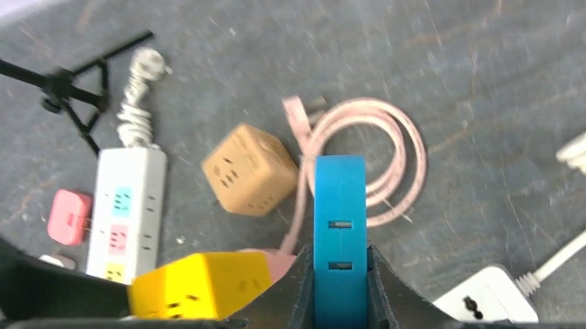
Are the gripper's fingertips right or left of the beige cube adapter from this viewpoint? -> right
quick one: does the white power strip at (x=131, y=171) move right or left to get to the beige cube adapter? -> right
